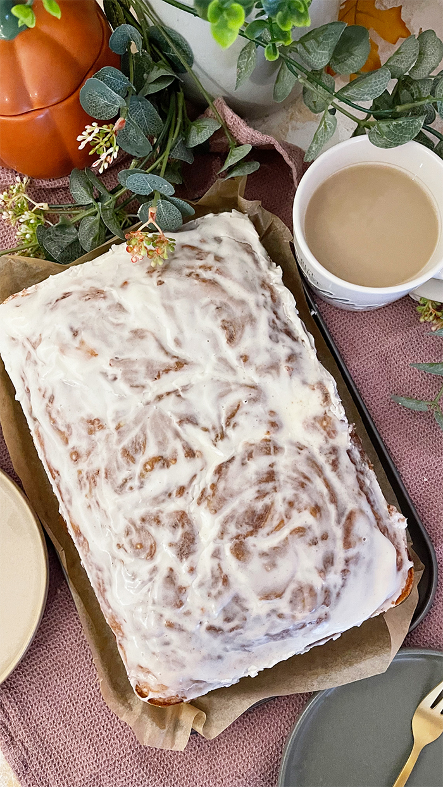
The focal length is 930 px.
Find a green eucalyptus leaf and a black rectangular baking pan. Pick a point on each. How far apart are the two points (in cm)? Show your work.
Green eucalyptus leaf: pixel (395, 131), depth ~ 55.7 cm
Black rectangular baking pan: pixel (390, 470), depth ~ 65.3 cm
Gap in the image plane ~ 21.2 cm
Depth gap = 65.3 - 55.7 = 9.6 cm
Total distance = sqrt(gap in the image plane**2 + depth gap**2) = sqrt(21.2**2 + 9.6**2) = 23.3 cm
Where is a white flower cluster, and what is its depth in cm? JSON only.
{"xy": [100, 144], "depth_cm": 57.3}
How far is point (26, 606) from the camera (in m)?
0.64
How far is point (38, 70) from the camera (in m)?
0.58
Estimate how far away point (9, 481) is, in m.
0.64
